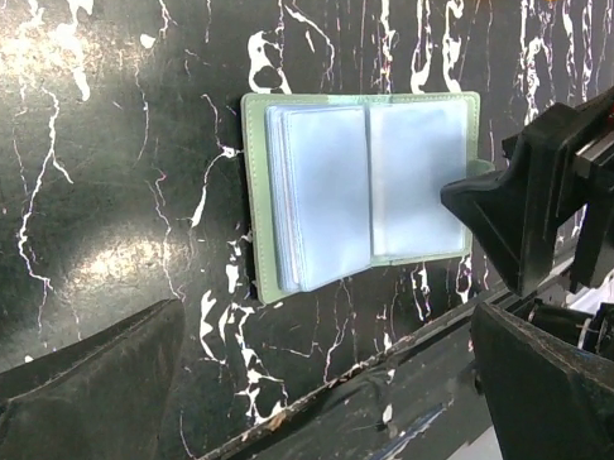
Input: How far to the left or right of where the gripper is pointing is the sage-green card holder at (349, 172)? (Unit: millimetres) Answer in JSON. Count left as positive.
Output: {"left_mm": -11}
Input: fingertips to the sage-green card holder at (349, 172), forward component along the approach axis only? (Unit: millimetres) Answer in JSON.
Output: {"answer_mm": 133}
